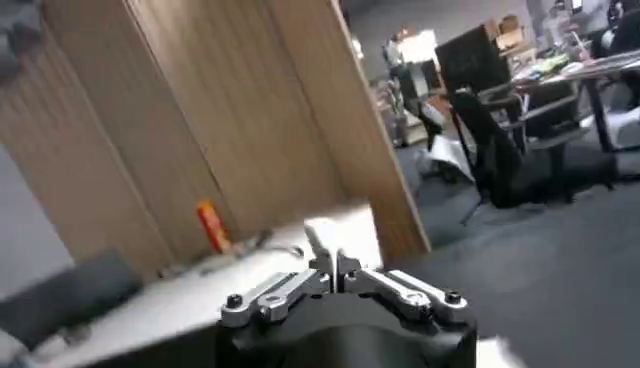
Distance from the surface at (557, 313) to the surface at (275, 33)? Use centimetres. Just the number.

129

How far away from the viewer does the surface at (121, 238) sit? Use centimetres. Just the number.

170

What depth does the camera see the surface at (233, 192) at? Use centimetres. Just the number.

143

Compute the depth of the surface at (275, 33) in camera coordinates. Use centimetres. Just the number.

132

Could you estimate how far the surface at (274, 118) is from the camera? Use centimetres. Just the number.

140

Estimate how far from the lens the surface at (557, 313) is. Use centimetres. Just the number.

39

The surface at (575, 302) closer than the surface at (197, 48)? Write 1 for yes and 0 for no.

1

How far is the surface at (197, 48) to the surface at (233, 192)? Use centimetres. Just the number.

60

